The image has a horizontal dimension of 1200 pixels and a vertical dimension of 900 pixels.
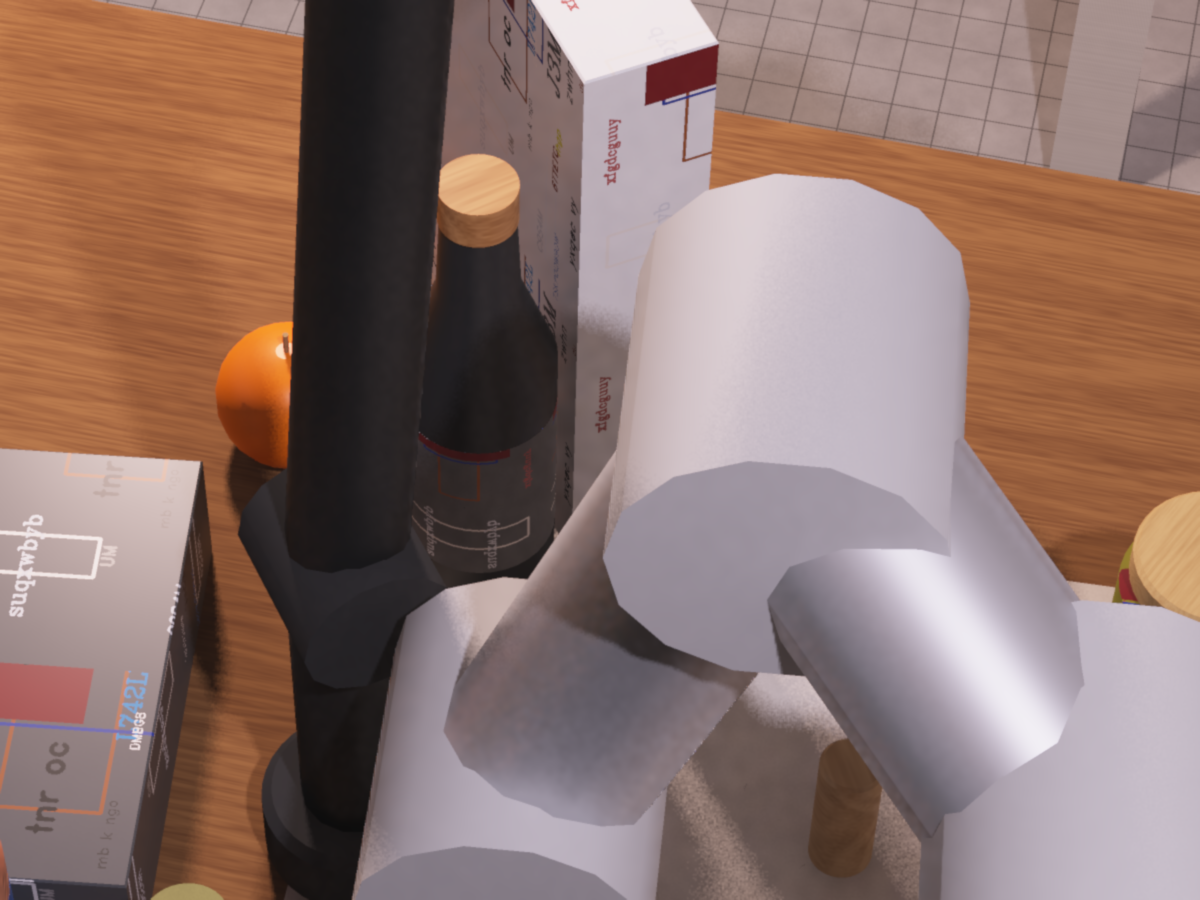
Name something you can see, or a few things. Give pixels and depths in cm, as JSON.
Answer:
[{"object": "bottle", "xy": [485, 390], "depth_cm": 126.3}]

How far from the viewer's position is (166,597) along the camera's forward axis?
1.311 meters

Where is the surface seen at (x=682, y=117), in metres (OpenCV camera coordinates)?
(0.030, -0.120, 1.223)

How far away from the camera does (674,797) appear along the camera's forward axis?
4.354 feet

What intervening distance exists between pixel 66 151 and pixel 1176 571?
57.5 centimetres

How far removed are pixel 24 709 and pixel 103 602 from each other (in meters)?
0.056

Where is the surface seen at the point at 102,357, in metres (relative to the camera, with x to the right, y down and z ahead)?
(-0.214, -0.040, 1.464)

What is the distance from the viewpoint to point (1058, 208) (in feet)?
5.028

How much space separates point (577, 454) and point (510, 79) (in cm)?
16.3

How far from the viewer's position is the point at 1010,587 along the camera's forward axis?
0.920m

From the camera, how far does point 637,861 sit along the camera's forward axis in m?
1.084

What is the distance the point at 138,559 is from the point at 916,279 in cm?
46.6

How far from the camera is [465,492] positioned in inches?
51.36

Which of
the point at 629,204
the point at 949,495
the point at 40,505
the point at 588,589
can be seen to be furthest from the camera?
the point at 40,505

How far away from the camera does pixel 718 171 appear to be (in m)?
1.542

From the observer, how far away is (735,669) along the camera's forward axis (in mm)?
970

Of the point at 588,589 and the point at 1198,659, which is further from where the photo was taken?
the point at 588,589

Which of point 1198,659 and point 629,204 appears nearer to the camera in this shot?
point 1198,659
